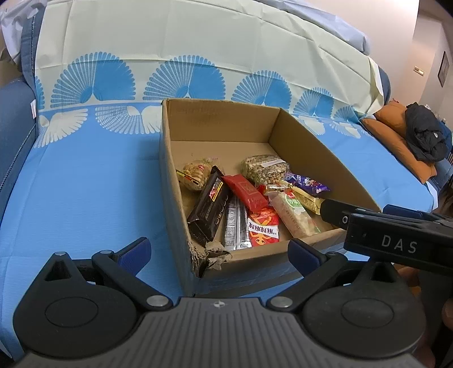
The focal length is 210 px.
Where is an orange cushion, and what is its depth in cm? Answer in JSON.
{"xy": [396, 141], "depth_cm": 81.3}
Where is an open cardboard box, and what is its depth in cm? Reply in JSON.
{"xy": [300, 133], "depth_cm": 41.6}
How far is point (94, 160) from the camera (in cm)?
39.9
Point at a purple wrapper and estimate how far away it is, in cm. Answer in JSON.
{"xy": [307, 183], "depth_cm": 36.8}
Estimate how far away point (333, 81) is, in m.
0.795
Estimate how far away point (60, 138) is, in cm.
43.1
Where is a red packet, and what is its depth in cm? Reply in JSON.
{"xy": [246, 192], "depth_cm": 32.1}
